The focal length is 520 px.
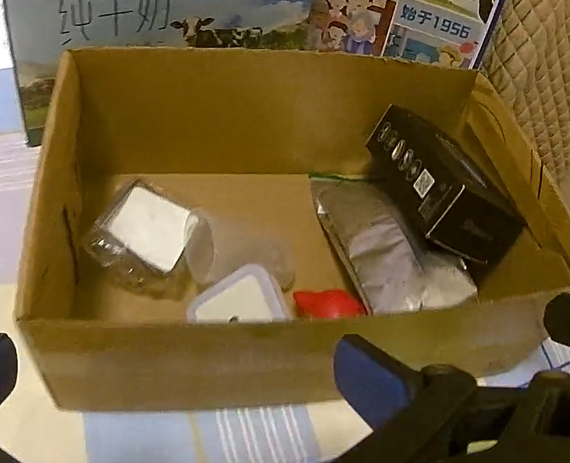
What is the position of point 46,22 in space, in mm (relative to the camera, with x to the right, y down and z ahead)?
(-173, -158, 340)

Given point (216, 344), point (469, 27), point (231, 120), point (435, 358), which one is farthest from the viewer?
point (469, 27)

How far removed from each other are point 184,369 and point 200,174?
0.729 ft

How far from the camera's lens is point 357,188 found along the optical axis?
436 mm

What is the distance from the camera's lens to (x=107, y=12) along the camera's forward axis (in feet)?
1.178

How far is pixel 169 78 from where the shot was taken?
1.165ft

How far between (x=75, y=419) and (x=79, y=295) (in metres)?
0.091

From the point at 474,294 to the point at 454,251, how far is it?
1.29 inches

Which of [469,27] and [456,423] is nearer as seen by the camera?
[456,423]

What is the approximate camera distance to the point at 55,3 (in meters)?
0.331

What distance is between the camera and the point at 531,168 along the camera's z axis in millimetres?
350

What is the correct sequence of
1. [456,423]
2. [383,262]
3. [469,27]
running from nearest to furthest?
[456,423], [383,262], [469,27]

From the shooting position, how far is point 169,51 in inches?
13.29

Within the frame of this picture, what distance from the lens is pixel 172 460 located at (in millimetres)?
294

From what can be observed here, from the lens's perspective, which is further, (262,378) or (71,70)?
(71,70)

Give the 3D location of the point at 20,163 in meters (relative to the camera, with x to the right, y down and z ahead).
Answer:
(-0.228, -0.059, 0.411)

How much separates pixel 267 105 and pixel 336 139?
0.073m

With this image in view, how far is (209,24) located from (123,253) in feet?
0.700

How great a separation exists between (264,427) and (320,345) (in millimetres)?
102

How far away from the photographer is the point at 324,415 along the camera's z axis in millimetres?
334

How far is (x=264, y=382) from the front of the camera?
0.932 feet

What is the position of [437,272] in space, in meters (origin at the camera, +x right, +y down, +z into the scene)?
(0.106, 0.028, 0.351)

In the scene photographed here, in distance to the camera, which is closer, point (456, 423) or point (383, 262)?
point (456, 423)
